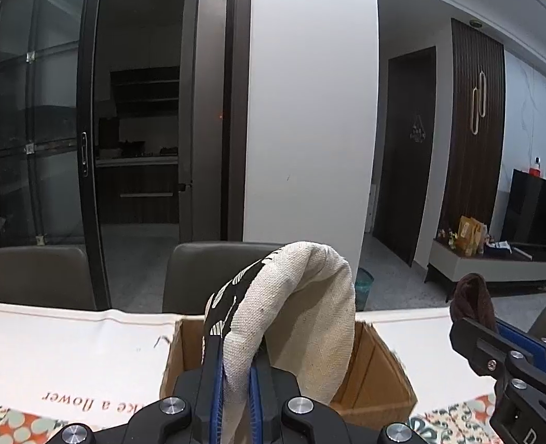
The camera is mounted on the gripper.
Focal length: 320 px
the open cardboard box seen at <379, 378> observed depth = 31.8 cm
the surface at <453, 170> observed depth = 232.8 cm
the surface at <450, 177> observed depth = 234.6 cm
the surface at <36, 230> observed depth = 136.9 cm
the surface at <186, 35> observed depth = 138.6 cm
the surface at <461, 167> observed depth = 232.7 cm
